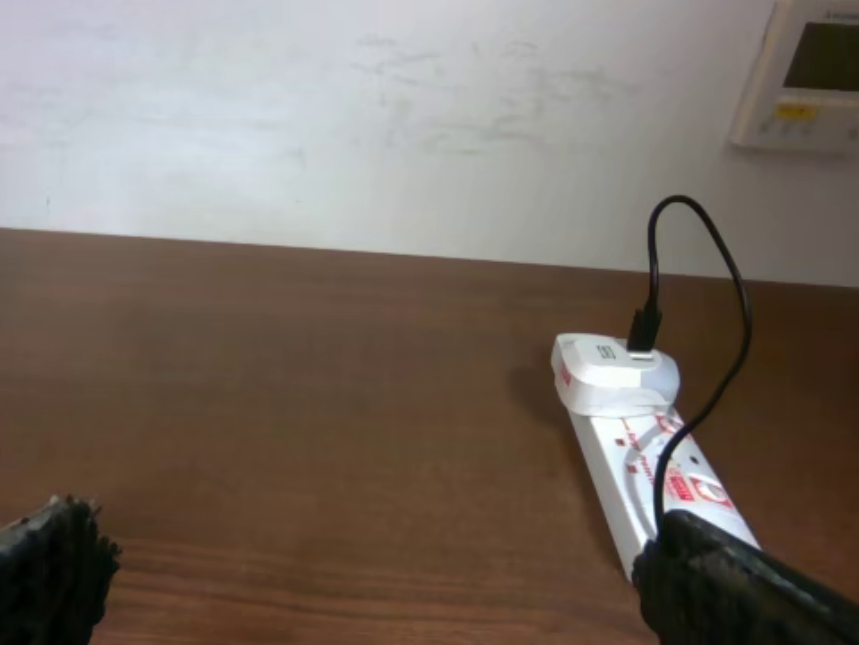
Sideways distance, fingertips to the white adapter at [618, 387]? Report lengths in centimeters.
right: 14.2
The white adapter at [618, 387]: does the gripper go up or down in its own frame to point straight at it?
down
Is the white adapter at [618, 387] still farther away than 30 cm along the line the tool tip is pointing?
No
